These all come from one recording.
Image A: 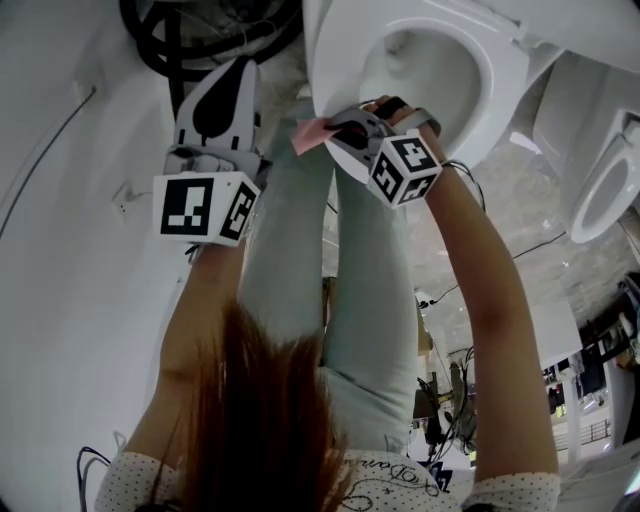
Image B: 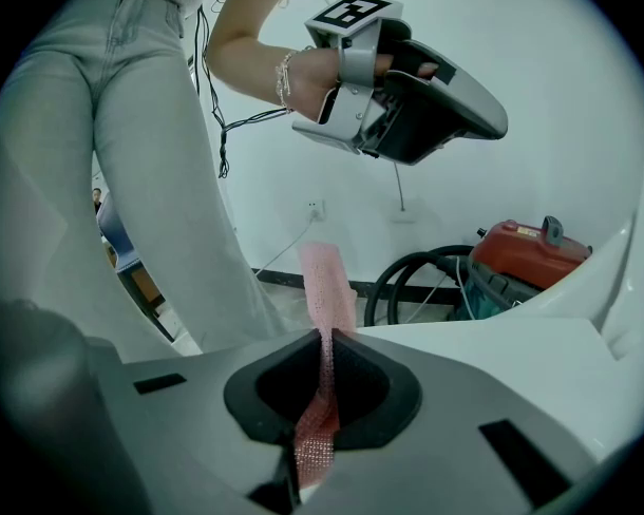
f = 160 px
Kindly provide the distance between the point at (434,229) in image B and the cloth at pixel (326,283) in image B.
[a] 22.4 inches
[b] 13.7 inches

a

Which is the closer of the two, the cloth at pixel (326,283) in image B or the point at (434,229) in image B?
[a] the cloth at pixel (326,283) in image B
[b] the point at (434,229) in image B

a

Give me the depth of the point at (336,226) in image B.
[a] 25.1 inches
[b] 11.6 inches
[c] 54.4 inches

a

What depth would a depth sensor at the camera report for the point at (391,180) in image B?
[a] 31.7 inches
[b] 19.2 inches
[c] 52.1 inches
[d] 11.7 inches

b

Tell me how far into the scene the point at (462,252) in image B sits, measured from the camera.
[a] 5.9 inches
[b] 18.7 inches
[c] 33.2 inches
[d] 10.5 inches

b

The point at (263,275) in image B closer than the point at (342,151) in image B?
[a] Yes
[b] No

b

